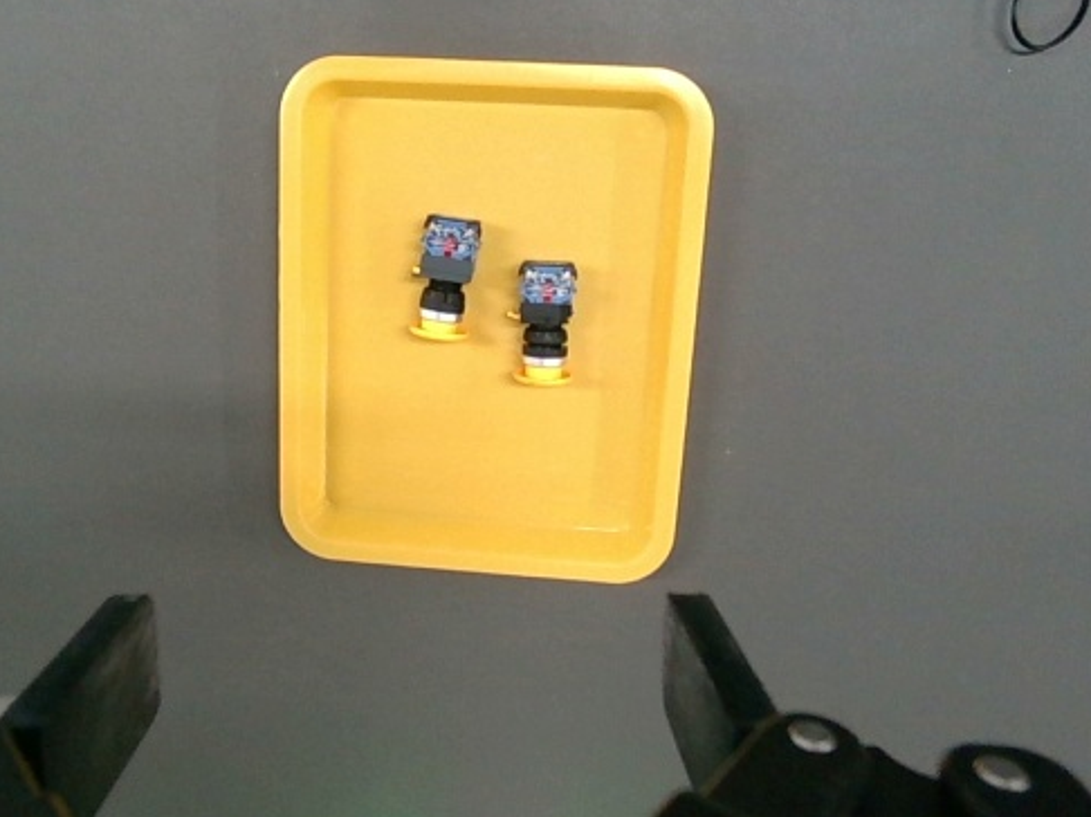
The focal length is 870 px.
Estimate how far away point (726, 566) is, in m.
0.60
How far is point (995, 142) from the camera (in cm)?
52.9
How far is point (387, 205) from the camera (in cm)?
57.4
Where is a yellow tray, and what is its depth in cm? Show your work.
Pixel: (423, 461)
Edges: (466, 569), (500, 63)
Span in pixels = √((500 - 466)² + (569 - 63)²) = 507 px
True span ≈ 33.4 cm
Depth = focal length × true span / span in pixels = 870 × 33.4 / 507 = 57.3 cm
